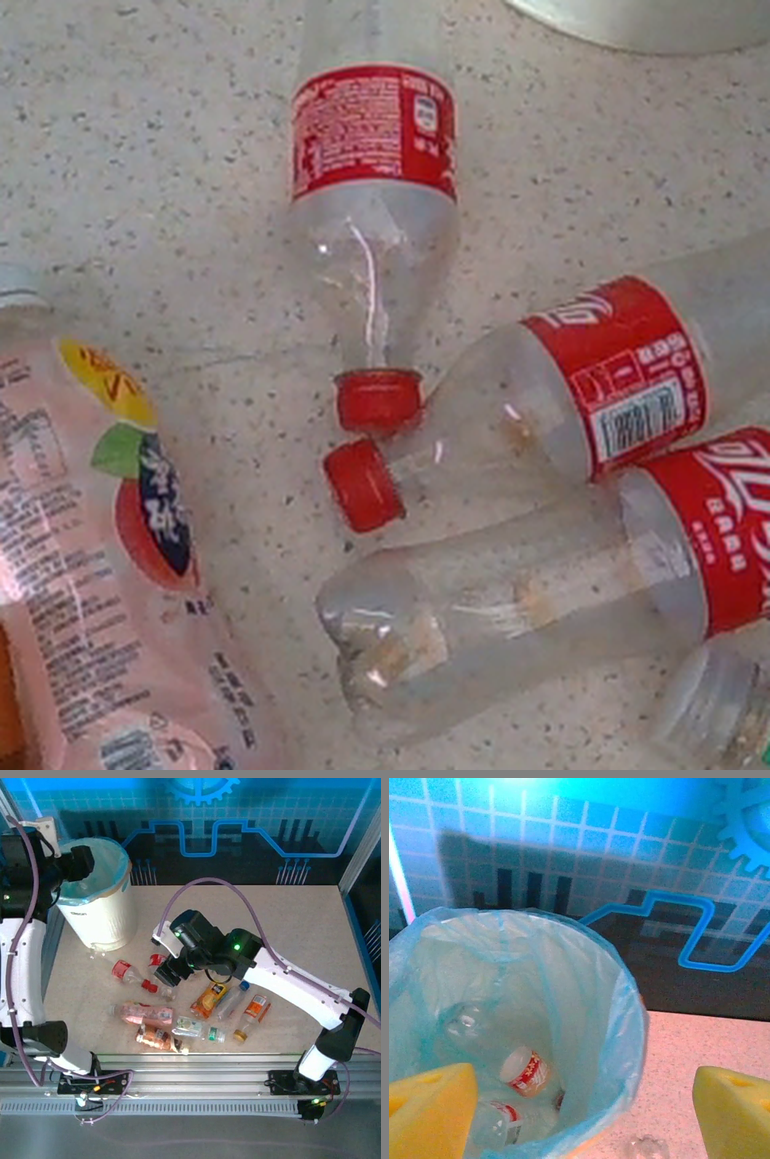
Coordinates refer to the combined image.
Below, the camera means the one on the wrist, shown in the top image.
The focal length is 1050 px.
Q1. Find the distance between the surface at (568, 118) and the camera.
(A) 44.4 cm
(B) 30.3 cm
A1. (A)

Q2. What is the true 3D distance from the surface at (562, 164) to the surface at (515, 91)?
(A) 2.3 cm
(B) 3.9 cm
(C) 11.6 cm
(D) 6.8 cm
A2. (B)

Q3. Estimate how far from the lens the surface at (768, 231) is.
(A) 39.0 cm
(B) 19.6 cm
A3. (A)

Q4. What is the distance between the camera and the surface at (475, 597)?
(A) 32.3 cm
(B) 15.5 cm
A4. (A)

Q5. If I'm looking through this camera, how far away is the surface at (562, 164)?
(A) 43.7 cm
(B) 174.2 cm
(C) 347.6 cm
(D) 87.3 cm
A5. (A)

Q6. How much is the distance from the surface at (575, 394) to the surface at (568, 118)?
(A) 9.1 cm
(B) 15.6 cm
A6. (B)

